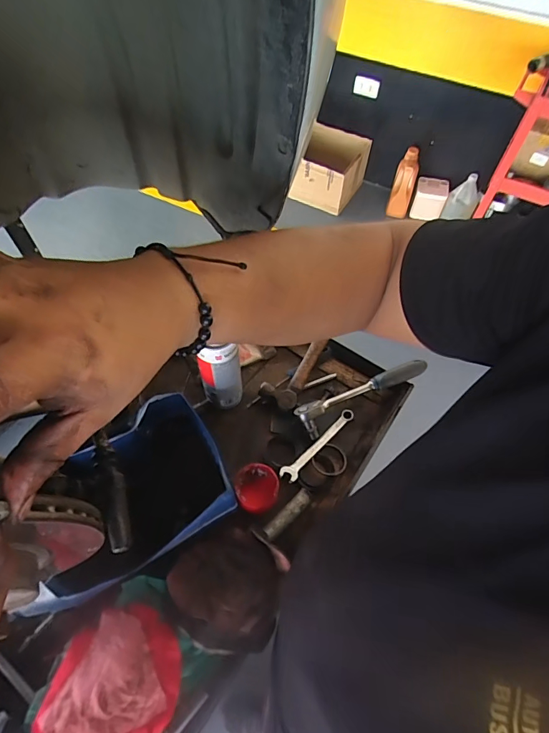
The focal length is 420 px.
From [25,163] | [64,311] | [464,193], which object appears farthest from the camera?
[464,193]

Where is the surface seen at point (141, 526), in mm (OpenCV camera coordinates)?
(-281, 338, 885)

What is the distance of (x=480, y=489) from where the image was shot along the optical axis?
0.246 metres

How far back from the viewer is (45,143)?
1.514ft

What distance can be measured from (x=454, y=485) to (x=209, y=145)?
370 mm

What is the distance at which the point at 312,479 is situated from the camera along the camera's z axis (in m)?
0.673

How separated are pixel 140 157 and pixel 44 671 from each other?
2.127 feet

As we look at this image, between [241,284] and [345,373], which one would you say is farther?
[345,373]

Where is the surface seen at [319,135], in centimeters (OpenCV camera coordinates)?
(22.6, -115.4, 208.3)

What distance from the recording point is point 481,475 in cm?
25.0

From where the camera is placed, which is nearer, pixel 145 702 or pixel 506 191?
pixel 145 702

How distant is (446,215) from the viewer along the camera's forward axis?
2081mm

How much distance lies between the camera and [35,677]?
532 millimetres

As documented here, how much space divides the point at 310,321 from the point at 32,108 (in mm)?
382

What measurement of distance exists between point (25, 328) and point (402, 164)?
225.6cm

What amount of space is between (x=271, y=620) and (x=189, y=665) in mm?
109

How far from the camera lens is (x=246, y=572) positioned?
1.865 ft

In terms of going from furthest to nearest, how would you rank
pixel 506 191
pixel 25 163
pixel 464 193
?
pixel 464 193 > pixel 506 191 > pixel 25 163

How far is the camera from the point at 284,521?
2.038ft

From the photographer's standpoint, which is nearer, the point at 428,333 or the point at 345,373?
the point at 428,333

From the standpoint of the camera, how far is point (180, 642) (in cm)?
51.5

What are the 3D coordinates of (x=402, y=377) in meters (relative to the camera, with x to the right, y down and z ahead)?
(0.218, 0.019, 0.709)

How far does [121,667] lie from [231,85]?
619 millimetres
